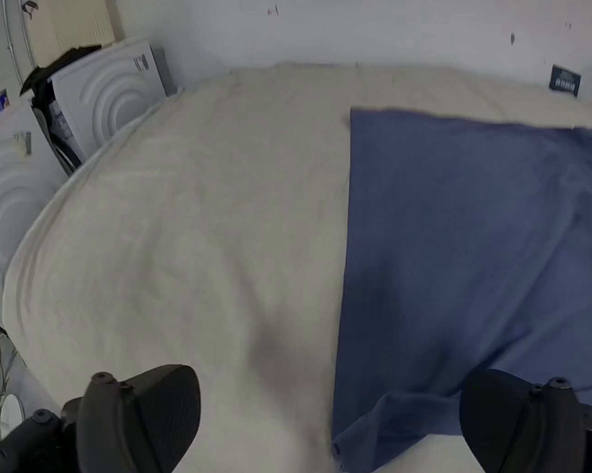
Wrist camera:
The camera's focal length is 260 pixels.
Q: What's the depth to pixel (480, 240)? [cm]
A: 20.1cm.
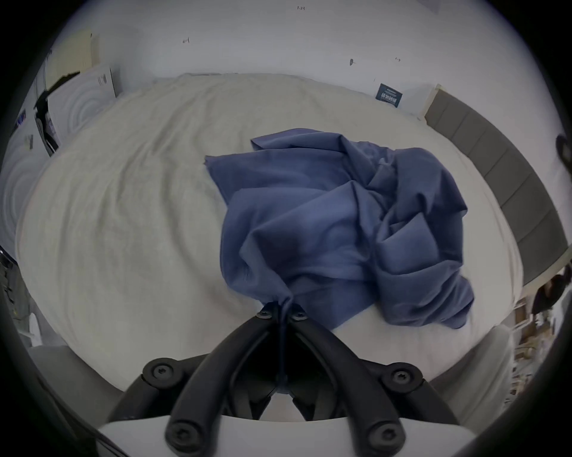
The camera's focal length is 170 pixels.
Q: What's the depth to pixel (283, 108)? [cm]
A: 31.4cm.
